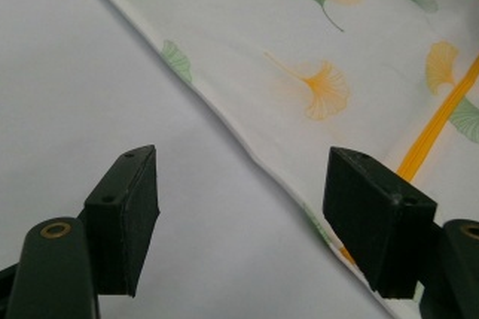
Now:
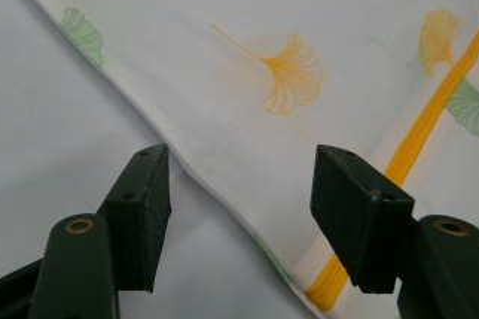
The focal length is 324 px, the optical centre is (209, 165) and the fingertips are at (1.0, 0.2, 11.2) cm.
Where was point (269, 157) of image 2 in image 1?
[311, 151]
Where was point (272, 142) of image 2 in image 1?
[313, 141]
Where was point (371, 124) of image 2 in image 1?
[387, 131]
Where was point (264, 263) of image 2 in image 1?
[309, 227]
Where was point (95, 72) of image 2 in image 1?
[186, 86]
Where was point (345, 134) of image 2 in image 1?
[367, 138]
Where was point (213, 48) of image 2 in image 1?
[267, 70]
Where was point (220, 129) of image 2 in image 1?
[275, 129]
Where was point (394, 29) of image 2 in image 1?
[405, 56]
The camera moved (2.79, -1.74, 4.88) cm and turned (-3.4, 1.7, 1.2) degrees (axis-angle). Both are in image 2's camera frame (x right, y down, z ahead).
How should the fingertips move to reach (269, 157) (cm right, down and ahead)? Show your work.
Match in image 1: (311, 151)
Lens distortion: small
Corrected for the turn = (311, 151) rotated by (3.4, -1.7, -1.2) degrees = (300, 130)
Disparity in x = 300 − 269 = 31 px
Pixels from centre = 300 − 209 = 91 px
Depth = (focal length × move right − pixels from centre × move ahead) / disparity = (324 × 2.79 − 91 × 4.88) / 31 = (903.96 − 444.08) / 31 = 459.88 / 31 = 14.8 cm
Right of the camera = (x − centre x) × depth / focal length = (269 − 209) × 14.8 / 324 = 2.7 cm
Down from the camera = (y − centre y) × depth / focal length = (157 − 165) × 14.8 / 324 = -0.4 cm
Offset = (right, down, depth) − fingertips = (2.7, -0.4, 14.8) − (1.0, 0.2, 11.2) = (1.7, -0.6, 3.6) cm
Between the fingers? no
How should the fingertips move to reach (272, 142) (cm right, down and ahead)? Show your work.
Match in image 1: (313, 141)
Lens distortion: small
Corrected for the turn = (313, 141) rotated by (3.4, -1.7, -1.2) degrees = (302, 120)
Disparity in x = 302 − 272 = 30 px
Pixels from centre = 302 − 209 = 93 px
Depth = (focal length × move right − pixels from centre × move ahead) / disparity = (324 × 2.79 − 93 × 4.88) / 30 = (903.96 − 453.84) / 30 = 450.12 / 30 = 15.0 cm
Right of the camera = (x − centre x) × depth / focal length = (272 − 209) × 15.0 / 324 = 2.9 cm
Down from the camera = (y − centre y) × depth / focal length = (142 − 165) × 15.0 / 324 = -1.1 cm
Offset = (right, down, depth) − fingertips = (2.9, -1.1, 15.0) − (1.0, 0.2, 11.2) = (1.9, -1.3, 3.8) cm
Between the fingers? no
